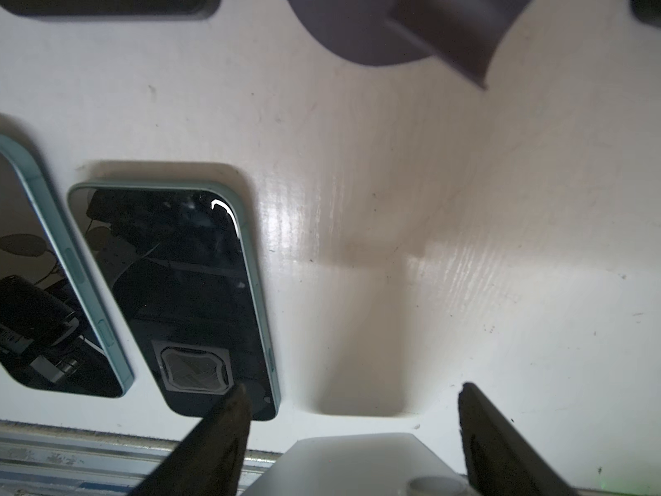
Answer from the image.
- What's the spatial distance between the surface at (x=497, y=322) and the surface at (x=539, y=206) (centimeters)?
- 6.0 cm
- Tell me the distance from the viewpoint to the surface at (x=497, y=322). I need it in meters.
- 0.138 m
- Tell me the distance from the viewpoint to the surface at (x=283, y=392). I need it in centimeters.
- 18.2 cm
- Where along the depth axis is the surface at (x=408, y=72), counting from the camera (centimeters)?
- 9.4 cm
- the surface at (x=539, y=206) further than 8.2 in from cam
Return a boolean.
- False
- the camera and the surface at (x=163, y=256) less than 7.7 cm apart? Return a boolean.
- False
